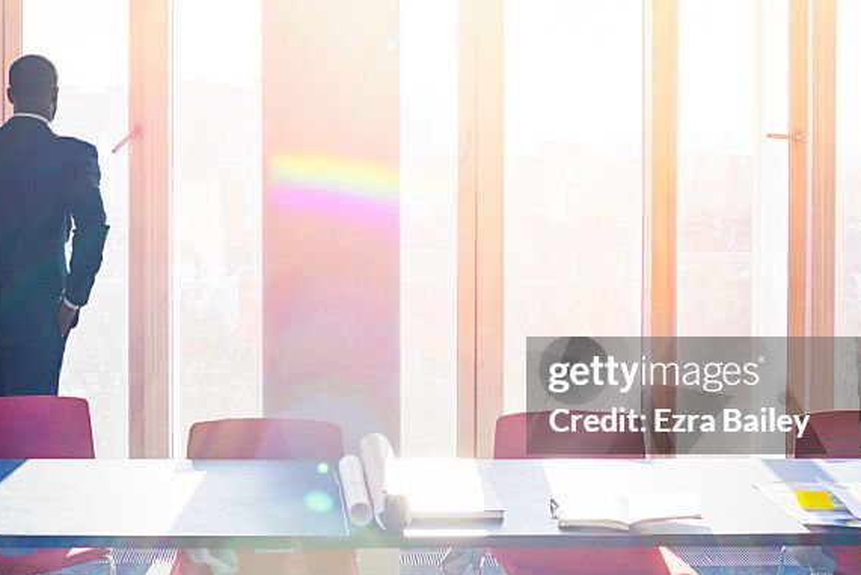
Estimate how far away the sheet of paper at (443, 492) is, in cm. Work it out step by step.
Endpoints: (398, 491), (493, 490)
Physical size ≈ 22.2 cm
Size in pixels = √((493 - 398)² + (491 - 490)²) = 95 px
Focal length ≈ 1090 px
Depth = focal length · physical size / size in pixels = 1090 · 22.2 / 95 = 254.7 cm
